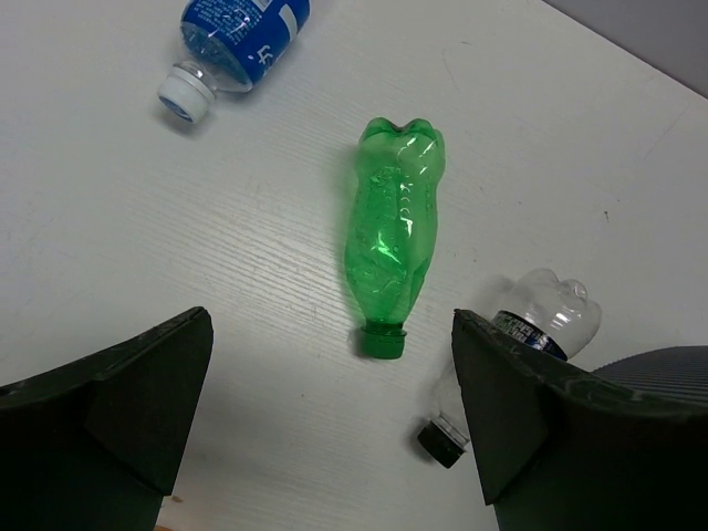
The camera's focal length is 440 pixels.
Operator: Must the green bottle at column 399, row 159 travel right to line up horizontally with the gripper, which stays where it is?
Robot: No
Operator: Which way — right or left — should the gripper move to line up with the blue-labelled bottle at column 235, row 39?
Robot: Left
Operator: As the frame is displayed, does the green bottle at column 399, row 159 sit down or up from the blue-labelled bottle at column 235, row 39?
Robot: Down
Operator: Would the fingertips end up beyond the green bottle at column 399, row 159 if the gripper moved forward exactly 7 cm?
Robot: No
